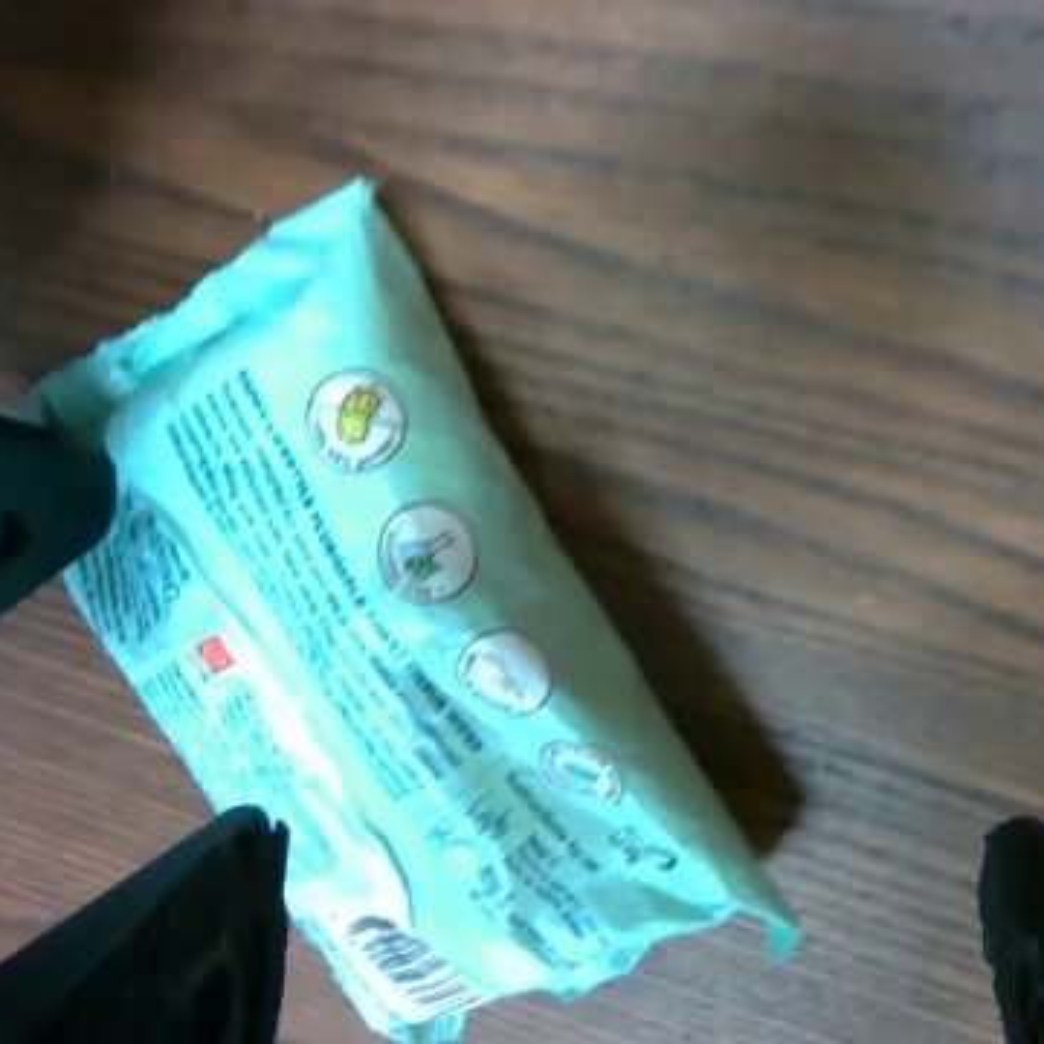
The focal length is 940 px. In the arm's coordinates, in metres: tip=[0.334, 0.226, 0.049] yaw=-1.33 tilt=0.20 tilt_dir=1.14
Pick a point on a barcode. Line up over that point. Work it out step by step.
Barcode: pixel (430, 990)
Going straight down, the gripper lands at: (714, 635)
Offset right in the picture ≈ -0.042 m
Offset up in the picture ≈ -0.054 m
Picture right, in the arm's axes = (cos(yaw), sin(yaw)) = (cos(-1.33), sin(-1.33)) = (0.238, -0.971)
Picture up, in the arm's axes = (-sin(yaw), cos(yaw)) = (0.971, 0.238)
Move = offset right × picture right + offset up × picture up = -0.042 × (0.238, -0.971) + (-0.054) × (0.971, 0.238) = (-0.062, 0.028) m
New position = tip + move = (0.334, 0.226) + (-0.062, 0.028) = (0.272, 0.254) m
Length of the move = √((-0.062)² + 0.028²) = 0.068 m
Lined up before the move (within 0.02 m)? 0.068 ≥ 0.02, so no
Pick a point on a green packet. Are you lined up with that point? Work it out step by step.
Green packet: pixel (334, 598)
Going straight down, the gripper lands at: (714, 635)
Offset right in the picture ≈ -0.050 m
Offset up in the picture ≈ 0.012 m
Picture right, in the arm's axes = (cos(yaw), sin(yaw)) = (cos(-1.33), sin(-1.33)) = (0.238, -0.971)
Picture up, in the arm's axes = (-sin(yaw), cos(yaw)) = (0.971, 0.238)
Move = offset right × picture right + offset up × picture up = -0.050 × (0.238, -0.971) + 0.012 × (0.971, 0.238) = (0.000, 0.051) m
New position = tip + move = (0.334, 0.226) + (0.000, 0.051) = (0.334, 0.277) m
Length of the move = √(0.000² + 0.051²) = 0.051 m
Lined up (within 0.02 m)? 0.051 ≥ 0.02, so no
